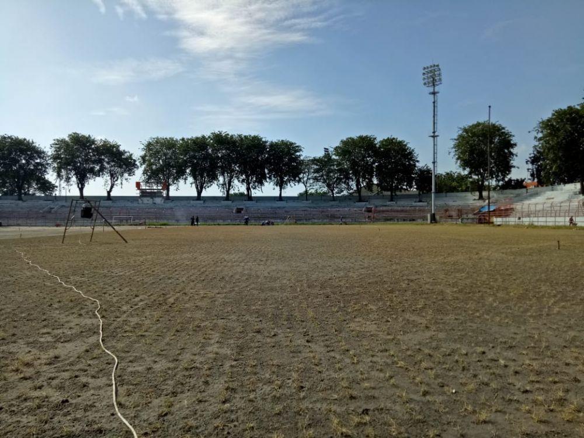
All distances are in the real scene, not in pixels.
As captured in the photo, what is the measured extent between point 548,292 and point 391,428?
21.1ft

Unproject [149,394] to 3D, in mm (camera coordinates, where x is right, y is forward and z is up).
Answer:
(-1287, 3477, -1589)

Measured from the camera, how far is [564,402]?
3305 mm

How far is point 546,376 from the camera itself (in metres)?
3.82

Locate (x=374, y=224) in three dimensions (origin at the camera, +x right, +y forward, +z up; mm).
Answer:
(12751, 59250, -856)

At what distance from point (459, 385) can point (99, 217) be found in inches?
2680

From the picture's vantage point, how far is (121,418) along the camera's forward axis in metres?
3.08

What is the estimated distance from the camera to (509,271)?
1041 centimetres

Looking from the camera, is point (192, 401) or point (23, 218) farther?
point (23, 218)

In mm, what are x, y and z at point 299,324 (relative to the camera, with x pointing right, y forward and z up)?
(107, 5617, -1551)

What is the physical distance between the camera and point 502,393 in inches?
137

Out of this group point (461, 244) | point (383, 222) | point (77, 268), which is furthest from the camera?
point (383, 222)

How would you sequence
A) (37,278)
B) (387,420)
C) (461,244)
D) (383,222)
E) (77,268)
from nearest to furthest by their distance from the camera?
(387,420), (37,278), (77,268), (461,244), (383,222)

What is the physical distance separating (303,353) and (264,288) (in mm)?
3944

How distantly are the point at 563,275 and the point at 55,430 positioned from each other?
10812mm

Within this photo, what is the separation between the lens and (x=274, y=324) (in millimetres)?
5629

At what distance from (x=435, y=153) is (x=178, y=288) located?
55.3 meters

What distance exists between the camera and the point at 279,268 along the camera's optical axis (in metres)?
11.2

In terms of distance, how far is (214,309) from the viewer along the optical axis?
21.5 feet

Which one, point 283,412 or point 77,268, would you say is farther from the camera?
point 77,268

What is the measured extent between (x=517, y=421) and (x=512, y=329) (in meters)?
2.72

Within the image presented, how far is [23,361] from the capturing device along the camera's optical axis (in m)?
4.22

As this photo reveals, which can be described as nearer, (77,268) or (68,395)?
(68,395)
